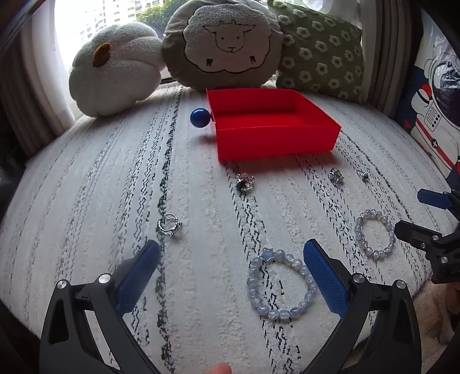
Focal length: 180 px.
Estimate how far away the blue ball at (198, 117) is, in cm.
28.6
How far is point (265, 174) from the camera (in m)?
0.234
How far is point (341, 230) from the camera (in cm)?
17.4
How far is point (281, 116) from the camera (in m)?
0.348
